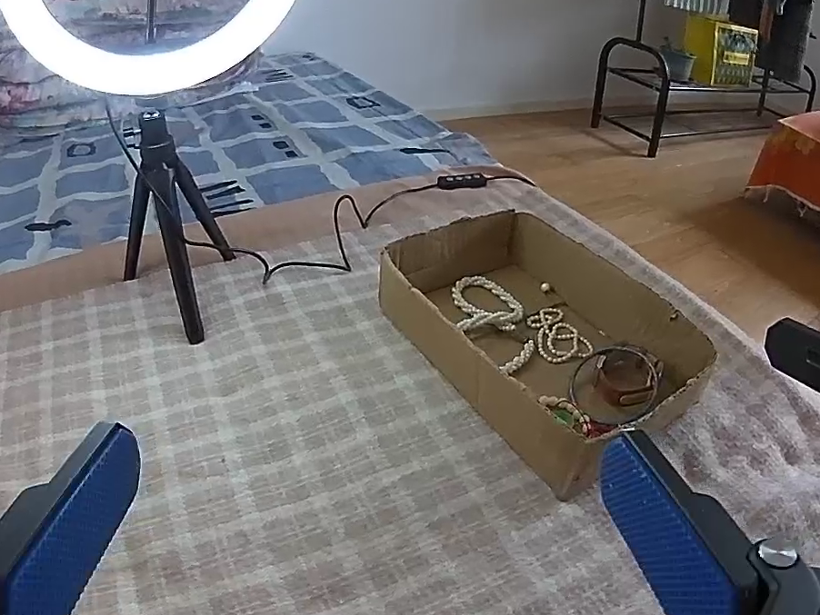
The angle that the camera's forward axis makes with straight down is 54 degrees.
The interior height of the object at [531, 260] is 0.058 meters.
